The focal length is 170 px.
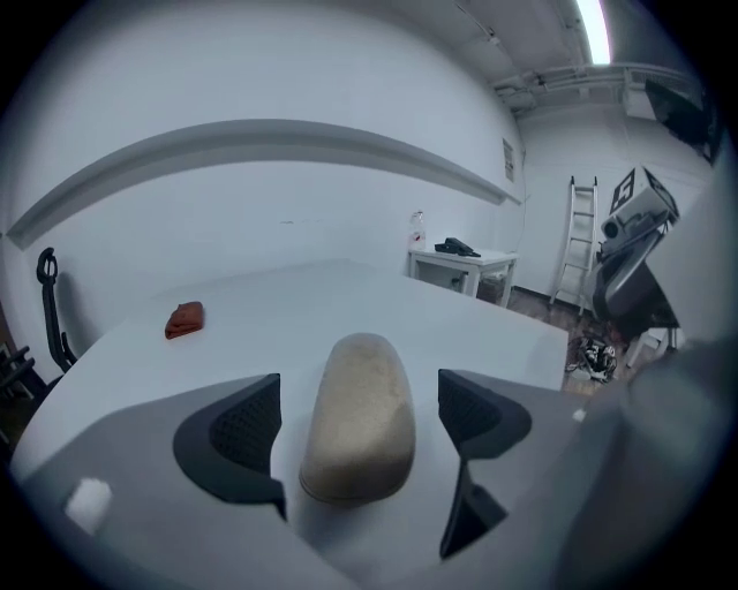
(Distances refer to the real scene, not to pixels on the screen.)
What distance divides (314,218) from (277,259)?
0.25 m

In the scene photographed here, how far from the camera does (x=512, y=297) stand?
1.95 meters

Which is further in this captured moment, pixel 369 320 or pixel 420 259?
pixel 420 259

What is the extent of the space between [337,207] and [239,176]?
18.11 inches

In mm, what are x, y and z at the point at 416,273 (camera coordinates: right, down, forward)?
(320, -144, 1159)

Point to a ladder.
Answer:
(577, 237)

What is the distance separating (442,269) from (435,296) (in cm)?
106.1

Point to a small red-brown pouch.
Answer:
(185,318)

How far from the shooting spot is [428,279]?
1289 millimetres

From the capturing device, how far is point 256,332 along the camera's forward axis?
0.27 metres

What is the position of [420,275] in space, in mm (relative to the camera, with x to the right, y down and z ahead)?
(364, -136, 1225)

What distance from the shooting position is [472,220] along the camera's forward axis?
1.36 meters

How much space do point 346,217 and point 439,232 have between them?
0.73 m

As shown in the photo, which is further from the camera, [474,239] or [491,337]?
[474,239]

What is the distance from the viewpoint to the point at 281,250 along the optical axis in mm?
715

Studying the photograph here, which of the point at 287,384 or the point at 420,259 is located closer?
the point at 287,384

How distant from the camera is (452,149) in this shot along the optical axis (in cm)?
92.1

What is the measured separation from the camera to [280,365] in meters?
0.20

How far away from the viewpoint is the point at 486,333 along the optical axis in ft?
0.85
